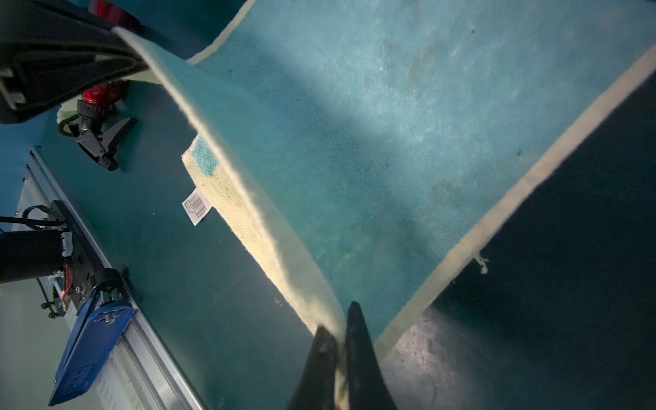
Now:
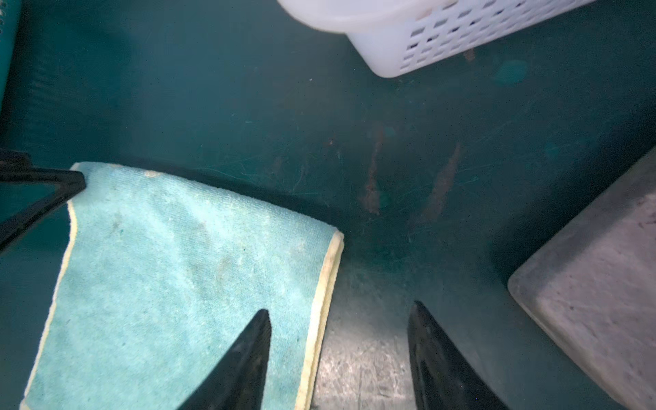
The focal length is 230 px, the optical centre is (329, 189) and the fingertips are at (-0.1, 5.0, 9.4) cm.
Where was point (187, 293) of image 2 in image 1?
[370, 75]
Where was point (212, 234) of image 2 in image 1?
[425, 11]
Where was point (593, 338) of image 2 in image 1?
out of view
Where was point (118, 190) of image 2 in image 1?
out of view
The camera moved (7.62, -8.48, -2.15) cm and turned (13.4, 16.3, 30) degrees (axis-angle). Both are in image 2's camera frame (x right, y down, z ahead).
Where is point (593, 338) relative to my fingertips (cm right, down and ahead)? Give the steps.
Same point in image 1: out of view, so can't triangulate
Depth by eye ≈ 10.2 cm
Right of the camera ≈ 11.7 cm
Down from the camera ≈ 6.2 cm
From the fingertips = (right, down, depth) − fingertips = (11.7, 6.2, 10.2) − (-0.1, 5.0, 9.4) = (11.8, 1.2, 0.8) cm
Between the fingers? no
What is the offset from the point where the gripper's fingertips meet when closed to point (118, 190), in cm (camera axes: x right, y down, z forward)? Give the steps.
Same point in image 1: out of view, so can't triangulate
Depth by eye ≈ 20.2 cm
Right of the camera = (x − centre x) × depth / focal length = (118 − 329) × 20.2 / 230 = -18.5 cm
Down from the camera = (y − centre y) × depth / focal length = (190 − 189) × 20.2 / 230 = 0.1 cm
From the fingertips = (right, down, depth) − fingertips = (-18.5, 0.1, 20.2) − (-0.1, 5.0, 9.4) = (-18.4, -4.9, 10.8) cm
Between the fingers? no
